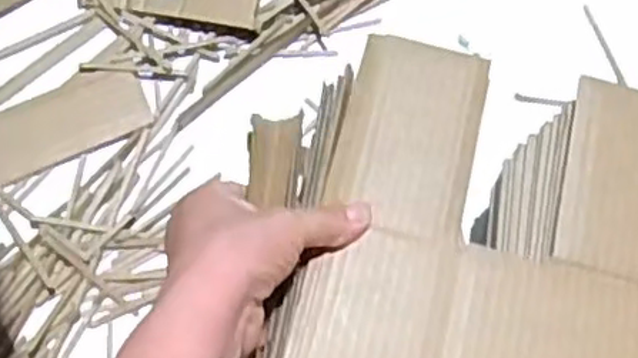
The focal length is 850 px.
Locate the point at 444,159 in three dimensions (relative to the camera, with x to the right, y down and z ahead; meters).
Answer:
(0.068, -0.011, 0.472)

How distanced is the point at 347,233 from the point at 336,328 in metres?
0.048

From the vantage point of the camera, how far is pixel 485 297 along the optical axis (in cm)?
44.4

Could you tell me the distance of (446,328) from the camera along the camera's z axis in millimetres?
435

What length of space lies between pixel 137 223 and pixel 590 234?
27.2cm

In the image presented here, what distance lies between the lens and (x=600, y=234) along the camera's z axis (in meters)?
0.462

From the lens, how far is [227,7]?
0.592 m

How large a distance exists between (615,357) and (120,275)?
0.290 m

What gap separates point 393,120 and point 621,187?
12.8 centimetres

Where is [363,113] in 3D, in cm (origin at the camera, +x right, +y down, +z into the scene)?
(2.5, -3.7, 48.5)

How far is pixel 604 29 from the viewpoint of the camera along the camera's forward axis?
62.4cm

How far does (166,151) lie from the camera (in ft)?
1.843

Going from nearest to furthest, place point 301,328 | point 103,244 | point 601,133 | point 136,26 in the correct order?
point 301,328 < point 601,133 < point 103,244 < point 136,26

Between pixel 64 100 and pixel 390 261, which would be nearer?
pixel 390 261

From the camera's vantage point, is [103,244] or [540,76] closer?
[103,244]

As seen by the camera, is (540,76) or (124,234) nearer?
(124,234)

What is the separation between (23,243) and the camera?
52.8 centimetres

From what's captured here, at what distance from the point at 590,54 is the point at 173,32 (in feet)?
0.966

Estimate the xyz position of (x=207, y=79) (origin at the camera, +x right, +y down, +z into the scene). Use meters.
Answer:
(-0.077, -0.069, 0.582)

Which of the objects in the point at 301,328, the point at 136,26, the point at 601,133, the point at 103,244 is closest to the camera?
the point at 301,328

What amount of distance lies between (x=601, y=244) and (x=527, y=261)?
0.138ft

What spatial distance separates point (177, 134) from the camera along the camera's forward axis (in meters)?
0.567

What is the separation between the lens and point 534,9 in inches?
24.64
